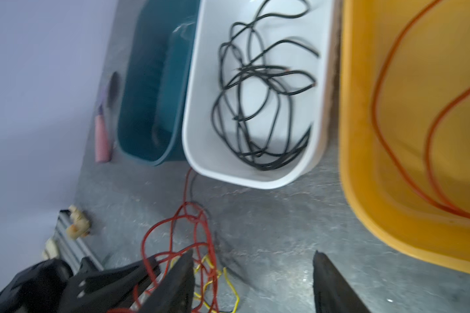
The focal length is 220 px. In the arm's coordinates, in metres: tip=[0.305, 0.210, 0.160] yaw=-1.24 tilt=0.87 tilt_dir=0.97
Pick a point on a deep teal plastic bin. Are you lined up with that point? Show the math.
Deep teal plastic bin: pixel (155, 84)
Where the gripper would land, going straight down: (339, 219)
Offset right in the image ≈ -0.298 m
Offset up in the image ≈ 0.200 m
Image right, in the arm's axes = (cos(yaw), sin(yaw)) = (cos(-1.24), sin(-1.24)) = (0.325, -0.946)
Image up, in the arm's axes = (-sin(yaw), cos(yaw)) = (0.946, 0.325)
Move = offset right × image right + offset up × image up = -0.298 × (0.325, -0.946) + 0.200 × (0.946, 0.325) = (0.092, 0.347) m
Target = tip + move = (0.305, 0.210) + (0.092, 0.347) = (0.397, 0.557) m
Length of the move = √(0.092² + 0.347²) = 0.359 m
Lined up (within 0.02 m)? 0.359 ≥ 0.02, so no
